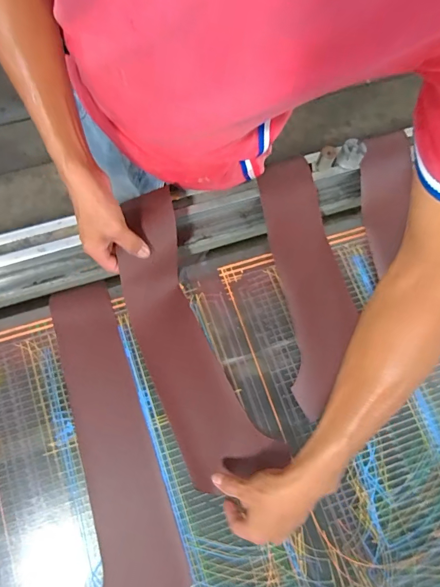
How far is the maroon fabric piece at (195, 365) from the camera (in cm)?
53.4
